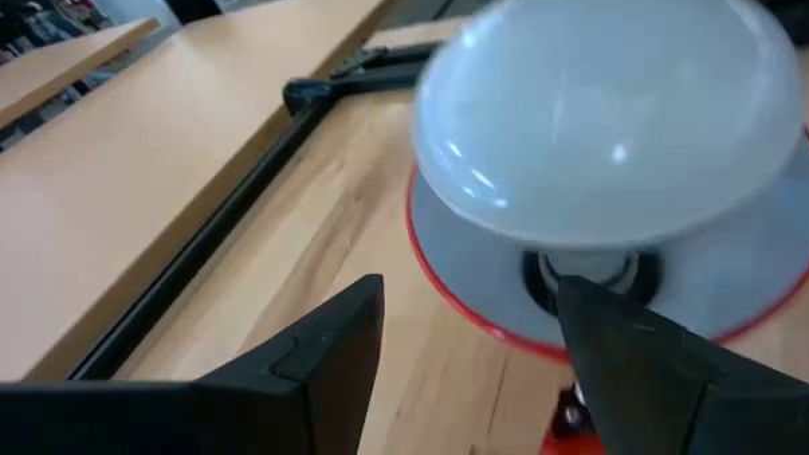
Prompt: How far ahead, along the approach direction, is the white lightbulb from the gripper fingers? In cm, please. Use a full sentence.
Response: Along the tool axis, the white lightbulb sits beyond the tool tip by 0.9 centimeters.

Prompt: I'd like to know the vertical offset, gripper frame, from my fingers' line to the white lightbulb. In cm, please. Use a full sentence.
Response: To bring the jaws onto the white lightbulb vertically in the wrist view, the gripper should travel 4.3 centimeters up.

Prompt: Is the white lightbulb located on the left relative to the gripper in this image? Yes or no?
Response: no

